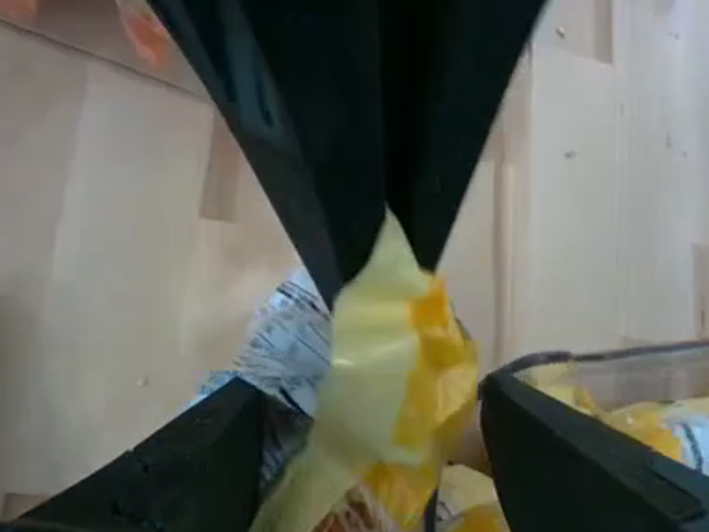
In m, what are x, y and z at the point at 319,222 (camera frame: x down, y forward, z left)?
(-0.006, 0.081, 0.005)

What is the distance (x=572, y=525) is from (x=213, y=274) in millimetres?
154

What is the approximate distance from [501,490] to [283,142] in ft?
0.210

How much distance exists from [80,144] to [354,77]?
0.159m

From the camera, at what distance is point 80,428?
18.1 centimetres

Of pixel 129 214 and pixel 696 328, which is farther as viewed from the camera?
pixel 696 328

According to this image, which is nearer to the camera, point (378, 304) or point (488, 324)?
point (378, 304)

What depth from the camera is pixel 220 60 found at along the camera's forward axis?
3.22 inches

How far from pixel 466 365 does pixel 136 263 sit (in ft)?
0.467

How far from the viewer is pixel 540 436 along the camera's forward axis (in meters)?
0.083

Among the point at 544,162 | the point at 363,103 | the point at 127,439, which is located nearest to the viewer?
the point at 363,103

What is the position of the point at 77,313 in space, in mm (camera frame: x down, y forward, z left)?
(15, 188, 89)

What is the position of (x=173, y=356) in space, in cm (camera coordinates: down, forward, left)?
(3.0, 19.5, 6.0)

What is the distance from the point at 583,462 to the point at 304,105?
54mm

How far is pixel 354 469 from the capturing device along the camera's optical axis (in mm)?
86

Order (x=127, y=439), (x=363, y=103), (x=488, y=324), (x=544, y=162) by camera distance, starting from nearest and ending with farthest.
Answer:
(x=363, y=103) → (x=127, y=439) → (x=488, y=324) → (x=544, y=162)

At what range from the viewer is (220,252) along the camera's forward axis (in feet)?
0.684

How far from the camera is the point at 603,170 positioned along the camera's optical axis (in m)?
0.275

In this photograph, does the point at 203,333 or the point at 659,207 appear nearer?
the point at 203,333

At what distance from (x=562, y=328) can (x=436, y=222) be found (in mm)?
178

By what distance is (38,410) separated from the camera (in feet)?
0.584

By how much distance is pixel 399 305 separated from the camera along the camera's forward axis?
81 mm

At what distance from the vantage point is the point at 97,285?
192 mm
